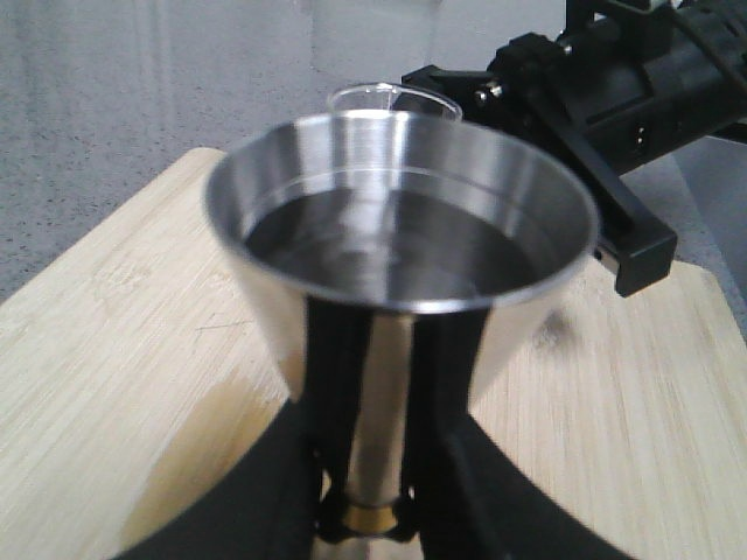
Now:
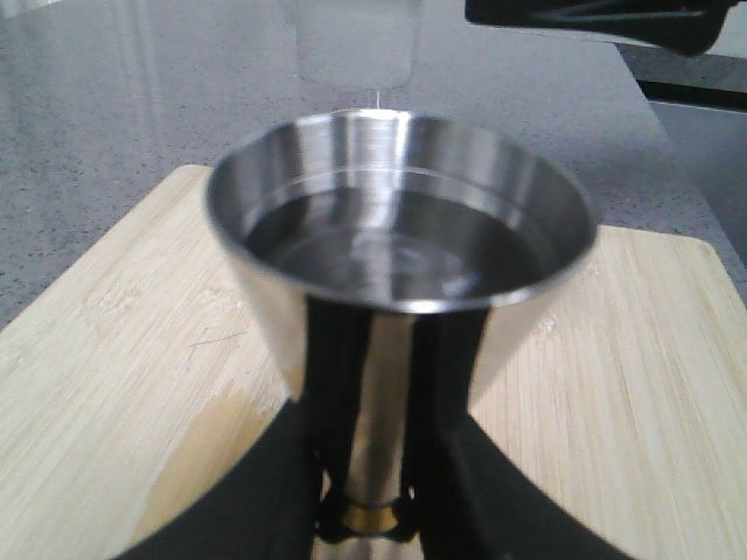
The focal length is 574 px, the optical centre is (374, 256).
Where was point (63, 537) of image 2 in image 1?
[63, 509]
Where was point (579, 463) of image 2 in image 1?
[574, 478]
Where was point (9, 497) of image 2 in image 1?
[10, 465]
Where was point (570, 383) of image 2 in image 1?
[569, 398]
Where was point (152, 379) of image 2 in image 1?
[158, 359]
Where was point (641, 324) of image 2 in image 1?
[641, 347]
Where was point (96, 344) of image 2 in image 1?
[103, 319]
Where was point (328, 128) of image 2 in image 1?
moved
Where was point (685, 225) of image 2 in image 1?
[687, 252]
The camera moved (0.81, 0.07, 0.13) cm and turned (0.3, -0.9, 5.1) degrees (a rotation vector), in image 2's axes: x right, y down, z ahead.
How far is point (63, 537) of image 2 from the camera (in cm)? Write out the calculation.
Match in image 1: (63, 509)
Lens distortion: small
Corrected for the turn = (63, 509) rotated by (-0.3, 0.9, -5.1) degrees = (97, 537)
Shift in x = 97 - 63 = 34 px
Pixels from centre = 97 - 374 = -277 px
Depth = (focal length · move right - pixels from centre · move ahead) / shift = (574 · 0.81 - (-277) · 0.13) / 34 = (464.94 - (-36.01)) / 34 = 500.95 / 34 = 14.7 cm
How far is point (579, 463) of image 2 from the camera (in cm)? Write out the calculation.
Match in image 1: (574, 478)
Lens distortion: small
Corrected for the turn = (574, 478) rotated by (-0.3, 0.9, -5.1) degrees = (604, 464)
Shift in x = 604 - 579 = 25 px
Pixels from centre = 604 - 374 = 230 px
Depth = (focal length · move right - pixels from centre · move ahead) / shift = (574 · 0.81 - 230 · 0.13) / 25 = (464.94 - 29.9) / 25 = 435.04 / 25 = 17.4 cm
